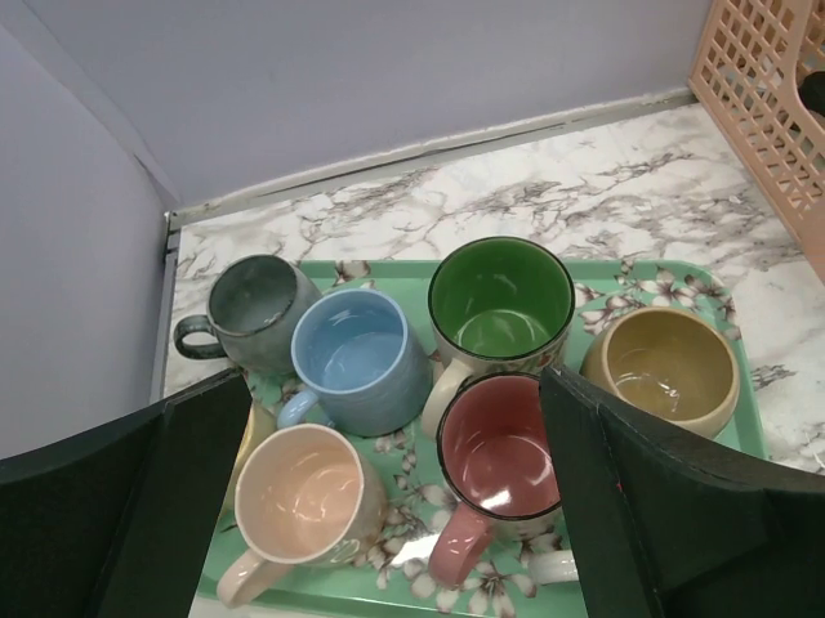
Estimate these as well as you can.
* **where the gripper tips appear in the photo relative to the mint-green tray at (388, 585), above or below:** Above.
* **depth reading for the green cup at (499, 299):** 17.0 in.
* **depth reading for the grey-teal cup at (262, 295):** 17.4 in.
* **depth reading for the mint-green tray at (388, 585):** 14.6 in.
